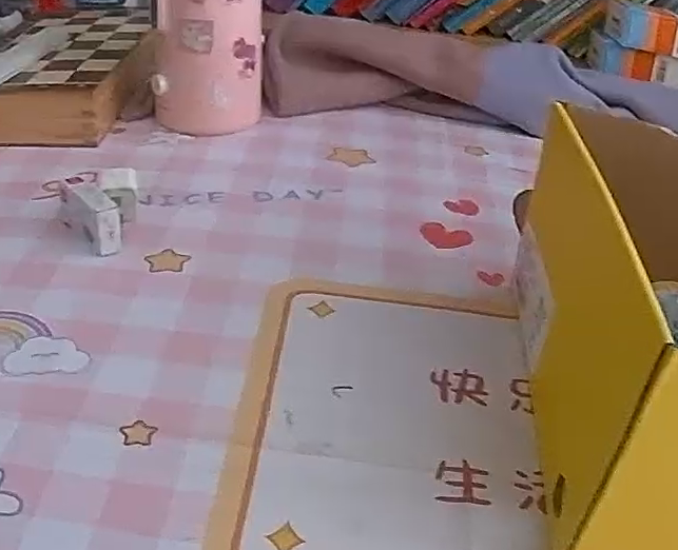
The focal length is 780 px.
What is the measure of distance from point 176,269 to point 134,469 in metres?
0.156

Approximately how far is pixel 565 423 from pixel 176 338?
193mm

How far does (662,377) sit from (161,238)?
12.78 inches

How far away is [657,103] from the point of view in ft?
2.335

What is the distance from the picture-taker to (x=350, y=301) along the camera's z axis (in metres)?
0.433

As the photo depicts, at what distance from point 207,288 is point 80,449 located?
135 millimetres

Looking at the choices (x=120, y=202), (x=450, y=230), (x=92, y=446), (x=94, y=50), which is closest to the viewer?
(x=92, y=446)

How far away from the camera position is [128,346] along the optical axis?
0.380 metres

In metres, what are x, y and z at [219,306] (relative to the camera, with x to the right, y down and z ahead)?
(-0.063, 0.016, 0.416)

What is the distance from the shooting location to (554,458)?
1.053 feet

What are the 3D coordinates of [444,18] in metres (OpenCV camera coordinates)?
(0.116, -0.272, 0.800)

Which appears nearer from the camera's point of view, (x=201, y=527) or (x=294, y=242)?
(x=201, y=527)

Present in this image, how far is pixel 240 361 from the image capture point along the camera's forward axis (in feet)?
1.241

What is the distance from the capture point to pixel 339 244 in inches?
18.99

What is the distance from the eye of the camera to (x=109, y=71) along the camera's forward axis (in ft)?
1.976

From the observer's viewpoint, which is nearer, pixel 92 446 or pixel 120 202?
pixel 92 446

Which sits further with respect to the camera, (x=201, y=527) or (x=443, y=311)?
(x=443, y=311)

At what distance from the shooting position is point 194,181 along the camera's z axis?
0.541 m

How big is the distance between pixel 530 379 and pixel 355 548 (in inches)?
5.48

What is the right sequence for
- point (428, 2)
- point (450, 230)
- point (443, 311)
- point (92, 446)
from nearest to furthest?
point (92, 446) → point (443, 311) → point (450, 230) → point (428, 2)

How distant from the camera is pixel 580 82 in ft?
2.274

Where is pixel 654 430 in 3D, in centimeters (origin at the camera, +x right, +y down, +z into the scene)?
(10.4, 4.6, 23.9)

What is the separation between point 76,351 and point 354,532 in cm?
17.0
